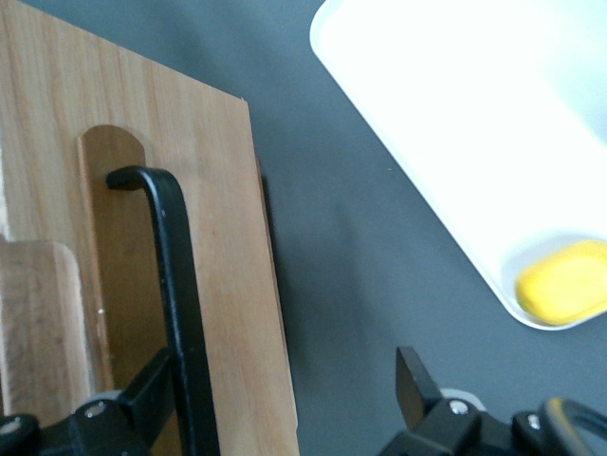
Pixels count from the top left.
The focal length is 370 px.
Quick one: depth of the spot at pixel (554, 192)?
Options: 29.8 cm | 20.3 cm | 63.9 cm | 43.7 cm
29.8 cm
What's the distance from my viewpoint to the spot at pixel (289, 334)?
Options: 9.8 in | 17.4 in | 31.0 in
17.4 in
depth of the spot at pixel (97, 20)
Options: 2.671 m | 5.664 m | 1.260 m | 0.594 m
0.594 m
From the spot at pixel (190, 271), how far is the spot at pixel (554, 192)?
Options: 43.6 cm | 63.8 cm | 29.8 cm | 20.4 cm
29.8 cm
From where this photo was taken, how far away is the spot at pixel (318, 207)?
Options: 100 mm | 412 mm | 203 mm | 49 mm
412 mm
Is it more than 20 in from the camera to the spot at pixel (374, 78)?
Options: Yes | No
No
